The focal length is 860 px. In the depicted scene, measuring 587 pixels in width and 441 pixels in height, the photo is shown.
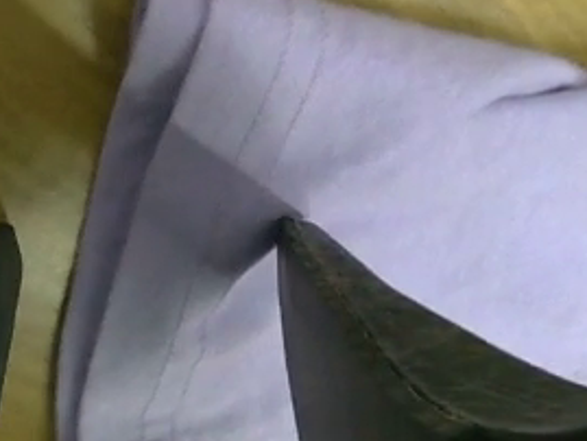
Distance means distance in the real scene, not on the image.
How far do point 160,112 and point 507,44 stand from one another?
0.073 metres

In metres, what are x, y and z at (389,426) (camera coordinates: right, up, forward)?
(0.009, -0.019, 0.083)

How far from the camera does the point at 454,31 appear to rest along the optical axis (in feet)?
0.552

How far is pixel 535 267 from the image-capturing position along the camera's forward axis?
0.688ft

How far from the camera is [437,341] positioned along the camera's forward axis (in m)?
0.095

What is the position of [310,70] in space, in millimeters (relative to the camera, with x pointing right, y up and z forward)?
(3, 27, 154)

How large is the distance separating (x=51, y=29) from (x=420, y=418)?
0.091 metres

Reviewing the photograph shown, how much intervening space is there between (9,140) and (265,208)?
0.051 meters

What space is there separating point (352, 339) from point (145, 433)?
0.095 metres

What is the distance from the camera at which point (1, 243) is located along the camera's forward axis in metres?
0.137

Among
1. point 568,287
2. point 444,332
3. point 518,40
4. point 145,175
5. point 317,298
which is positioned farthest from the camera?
point 568,287

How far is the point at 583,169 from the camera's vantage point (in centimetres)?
19.7

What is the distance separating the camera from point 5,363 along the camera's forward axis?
0.478ft

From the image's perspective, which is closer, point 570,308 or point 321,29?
point 321,29

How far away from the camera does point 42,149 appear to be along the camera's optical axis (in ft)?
0.466

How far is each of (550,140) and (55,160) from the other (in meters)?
0.105

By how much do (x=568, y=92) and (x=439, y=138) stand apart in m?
0.031

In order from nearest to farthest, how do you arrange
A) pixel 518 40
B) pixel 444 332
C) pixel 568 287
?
pixel 444 332 → pixel 518 40 → pixel 568 287

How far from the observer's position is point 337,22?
0.504 ft

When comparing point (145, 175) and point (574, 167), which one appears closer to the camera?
point (145, 175)

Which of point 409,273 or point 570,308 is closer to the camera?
point 409,273

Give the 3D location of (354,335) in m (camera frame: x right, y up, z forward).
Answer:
(0.006, -0.012, 0.098)

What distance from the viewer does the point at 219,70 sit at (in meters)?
0.148
